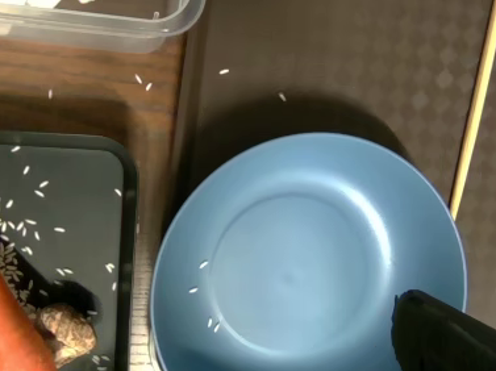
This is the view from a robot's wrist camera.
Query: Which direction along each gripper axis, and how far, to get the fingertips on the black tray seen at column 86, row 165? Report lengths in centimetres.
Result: 6.9 centimeters to the left, 5.4 centimeters down, 18.5 centimeters forward
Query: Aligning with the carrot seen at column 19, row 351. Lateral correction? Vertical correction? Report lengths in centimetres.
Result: 9.7 centimeters to the left, 13.1 centimeters down
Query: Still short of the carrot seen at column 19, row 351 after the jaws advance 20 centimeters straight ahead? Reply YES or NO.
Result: NO
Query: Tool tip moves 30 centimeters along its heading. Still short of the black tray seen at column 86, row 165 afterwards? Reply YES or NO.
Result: NO
